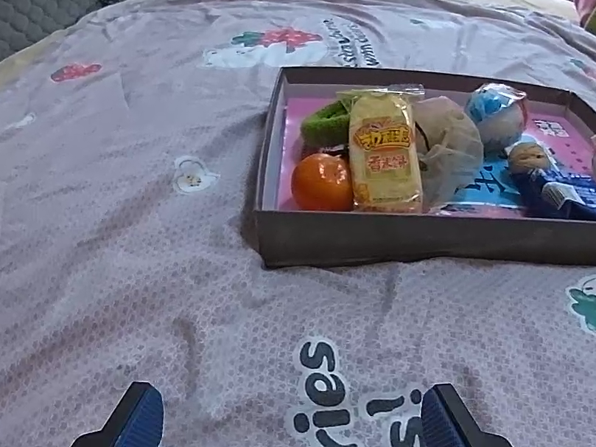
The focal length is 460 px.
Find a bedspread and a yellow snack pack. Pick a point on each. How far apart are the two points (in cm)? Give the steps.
Bedspread: at (82, 243), depth ≈ 24.7 cm
Yellow snack pack: at (380, 155), depth ≈ 25.5 cm
Offset in the image plane ≈ 18.2 cm
Depth offset = 25.5 - 24.7 = 0.8 cm
Straight-line distance = sqrt(offset in the image plane^2 + depth offset^2) = sqrt(18.2^2 + 0.8^2) = 18.2 cm
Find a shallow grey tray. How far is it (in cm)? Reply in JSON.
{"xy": [473, 243], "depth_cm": 24.0}
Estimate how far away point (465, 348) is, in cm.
19.8
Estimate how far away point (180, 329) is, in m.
0.204
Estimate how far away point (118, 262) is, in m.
0.235
